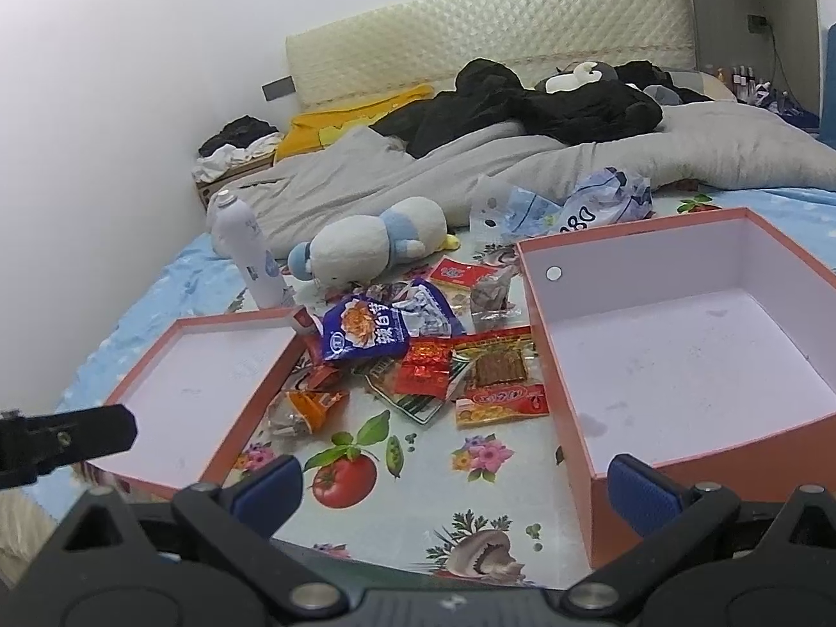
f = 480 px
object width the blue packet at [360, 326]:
10.5 centimeters
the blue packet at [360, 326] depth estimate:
58.1 centimeters
